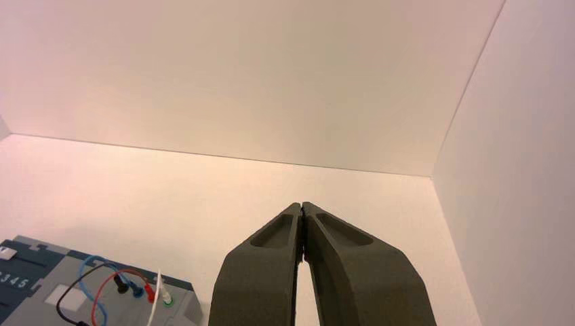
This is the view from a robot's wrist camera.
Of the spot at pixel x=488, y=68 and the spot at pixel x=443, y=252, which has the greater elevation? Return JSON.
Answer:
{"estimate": "spot at pixel x=488, y=68"}
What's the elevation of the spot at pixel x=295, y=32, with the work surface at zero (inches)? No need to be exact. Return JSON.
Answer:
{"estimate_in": 12}
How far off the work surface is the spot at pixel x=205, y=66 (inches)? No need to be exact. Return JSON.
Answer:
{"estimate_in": 9}
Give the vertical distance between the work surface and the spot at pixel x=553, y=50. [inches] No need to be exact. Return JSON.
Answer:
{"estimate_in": 13}
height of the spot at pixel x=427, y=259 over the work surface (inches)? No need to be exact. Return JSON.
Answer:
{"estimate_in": 0}
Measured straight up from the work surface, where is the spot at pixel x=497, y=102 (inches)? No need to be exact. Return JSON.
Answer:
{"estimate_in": 10}
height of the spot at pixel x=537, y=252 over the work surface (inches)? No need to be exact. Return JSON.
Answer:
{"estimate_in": 6}
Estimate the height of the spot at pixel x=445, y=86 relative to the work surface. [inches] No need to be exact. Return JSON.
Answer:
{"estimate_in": 9}
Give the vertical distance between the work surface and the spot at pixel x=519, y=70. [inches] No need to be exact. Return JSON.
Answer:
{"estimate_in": 12}
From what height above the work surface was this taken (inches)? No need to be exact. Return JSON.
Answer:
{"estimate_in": 18}
